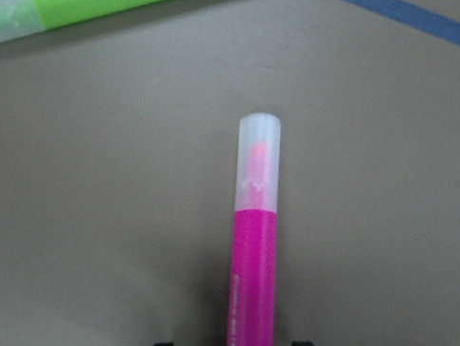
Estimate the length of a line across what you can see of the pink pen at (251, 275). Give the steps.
Real span ≈ 1.6 cm
Opposite edges: (230, 275), (274, 276)
Apparent span = √((274 − 230)² + (276 − 275)²) = 44 px
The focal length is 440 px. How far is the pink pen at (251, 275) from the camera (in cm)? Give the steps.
Depth = focal length × real span / apparent span = 440 × 1.6 / 44 = 16.0 cm
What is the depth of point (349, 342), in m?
0.160
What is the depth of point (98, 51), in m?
0.176
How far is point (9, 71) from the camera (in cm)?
17.4
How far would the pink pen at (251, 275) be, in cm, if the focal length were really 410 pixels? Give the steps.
Depth = focal length × real span / apparent span = 410 × 1.6 / 44 = 14.9 cm
